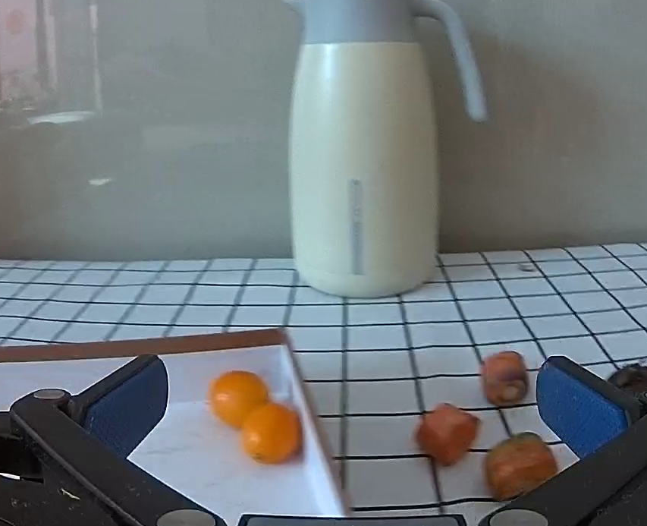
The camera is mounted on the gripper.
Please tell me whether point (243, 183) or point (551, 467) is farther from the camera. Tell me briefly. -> Point (243, 183) is the more distant one.
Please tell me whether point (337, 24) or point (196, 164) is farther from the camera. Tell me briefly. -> Point (196, 164) is the more distant one.
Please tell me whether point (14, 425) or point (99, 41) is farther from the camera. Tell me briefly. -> Point (99, 41) is the more distant one.
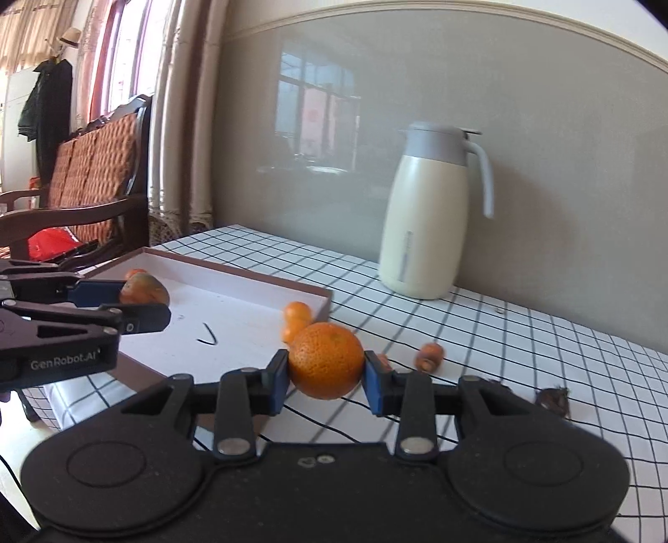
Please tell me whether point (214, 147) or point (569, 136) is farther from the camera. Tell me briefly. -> Point (214, 147) is the more distant one.
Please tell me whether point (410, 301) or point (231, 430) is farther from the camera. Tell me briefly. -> Point (410, 301) is the more distant one.
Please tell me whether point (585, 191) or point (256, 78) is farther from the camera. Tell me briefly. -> Point (256, 78) is the more distant one.
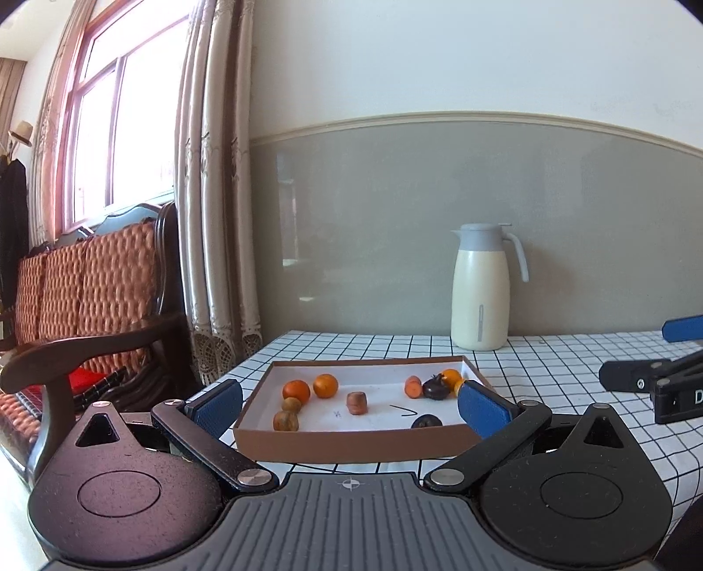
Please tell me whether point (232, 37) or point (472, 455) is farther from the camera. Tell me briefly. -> Point (232, 37) is the more distant one.
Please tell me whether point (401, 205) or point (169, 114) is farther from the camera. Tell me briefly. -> Point (169, 114) is the more distant one.
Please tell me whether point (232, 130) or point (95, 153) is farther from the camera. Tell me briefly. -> Point (95, 153) is the more distant one.
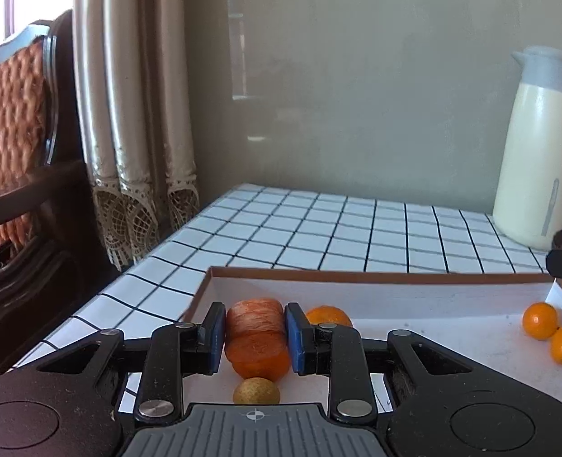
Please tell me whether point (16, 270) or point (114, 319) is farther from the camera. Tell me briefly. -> Point (16, 270) is the more distant one.
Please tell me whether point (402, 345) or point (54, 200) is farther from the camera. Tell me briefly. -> Point (54, 200) is the more distant one.
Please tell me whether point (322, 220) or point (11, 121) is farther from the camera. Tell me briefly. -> Point (11, 121) is the more distant one.
